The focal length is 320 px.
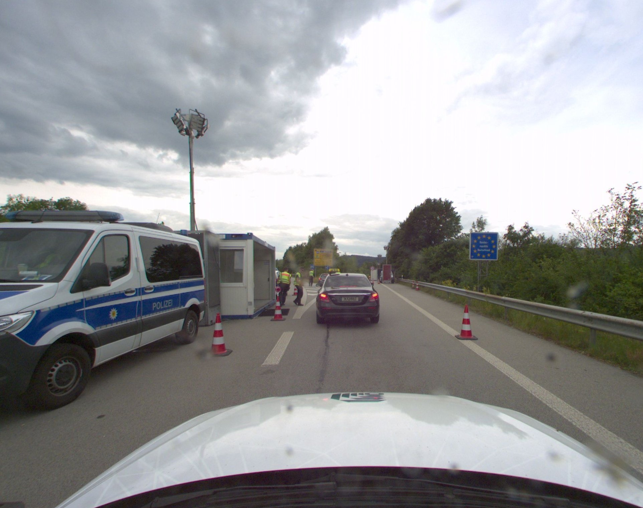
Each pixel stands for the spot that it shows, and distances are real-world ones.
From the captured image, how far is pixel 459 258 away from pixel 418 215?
19.3 meters

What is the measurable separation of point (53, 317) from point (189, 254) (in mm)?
3768

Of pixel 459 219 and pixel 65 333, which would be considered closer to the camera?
pixel 65 333

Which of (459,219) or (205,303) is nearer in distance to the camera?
(205,303)

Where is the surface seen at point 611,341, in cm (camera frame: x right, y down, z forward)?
(575, 169, 577)

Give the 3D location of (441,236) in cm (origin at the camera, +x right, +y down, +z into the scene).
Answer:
(1678, -235, 4347)

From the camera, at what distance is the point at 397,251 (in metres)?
63.7

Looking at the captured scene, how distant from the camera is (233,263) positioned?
16882mm

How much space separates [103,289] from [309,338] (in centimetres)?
405

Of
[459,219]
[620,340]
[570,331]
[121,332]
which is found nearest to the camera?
[121,332]

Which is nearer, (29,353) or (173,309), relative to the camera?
(29,353)

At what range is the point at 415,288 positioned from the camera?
1159 inches

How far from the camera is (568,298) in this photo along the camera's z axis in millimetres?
10087

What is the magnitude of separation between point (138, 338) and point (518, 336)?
7653 millimetres

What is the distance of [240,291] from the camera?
36.0 feet

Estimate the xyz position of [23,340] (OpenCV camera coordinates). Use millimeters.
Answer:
(-3029, 881, 3620)

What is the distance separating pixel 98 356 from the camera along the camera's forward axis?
4.54 m

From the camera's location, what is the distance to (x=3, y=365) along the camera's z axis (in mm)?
3373

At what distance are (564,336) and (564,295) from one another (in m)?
5.06

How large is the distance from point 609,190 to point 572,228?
1.98 m

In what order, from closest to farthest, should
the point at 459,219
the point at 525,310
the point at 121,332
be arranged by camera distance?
the point at 121,332, the point at 525,310, the point at 459,219

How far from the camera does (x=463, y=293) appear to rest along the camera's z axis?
47.1ft

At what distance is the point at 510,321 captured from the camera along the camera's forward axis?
9.18m
